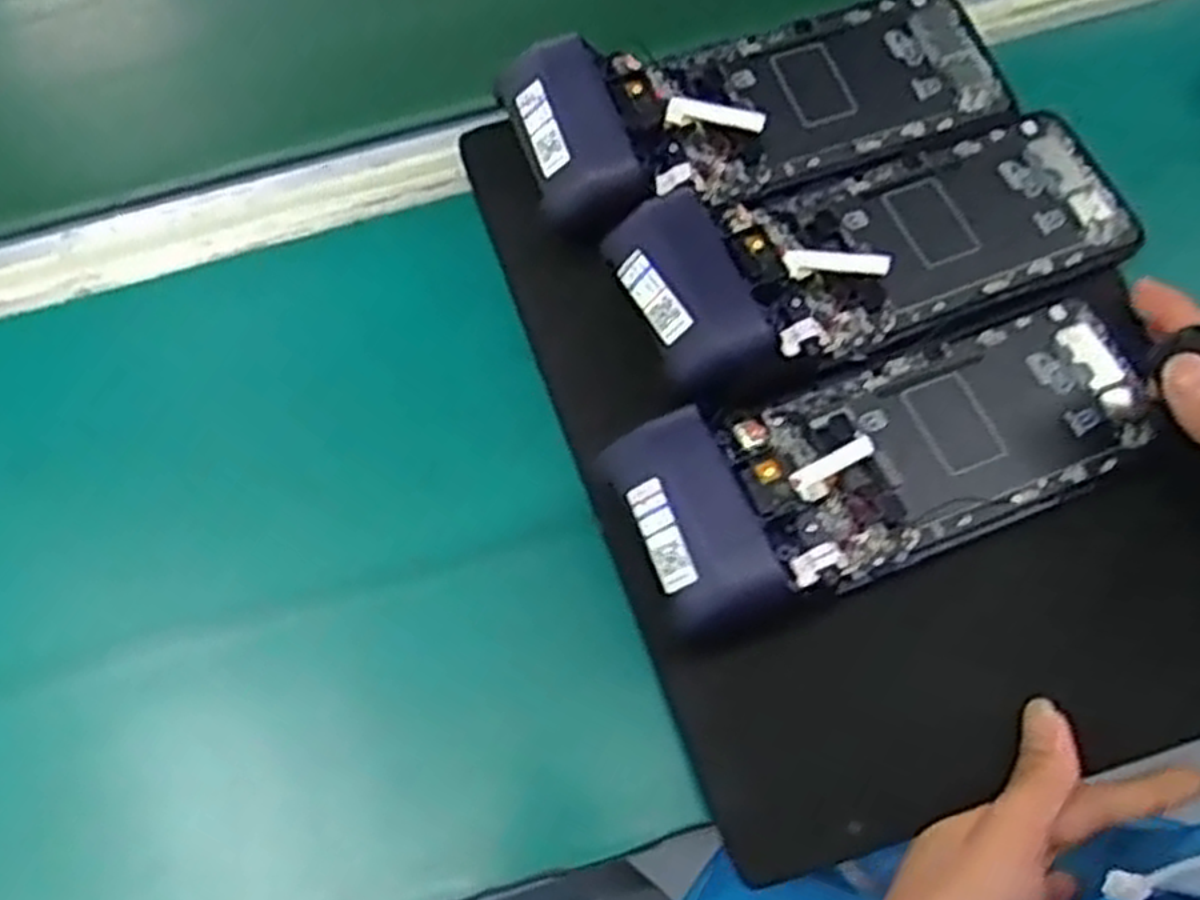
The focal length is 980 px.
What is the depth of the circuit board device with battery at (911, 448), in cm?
37.3
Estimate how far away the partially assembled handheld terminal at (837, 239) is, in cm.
39.8
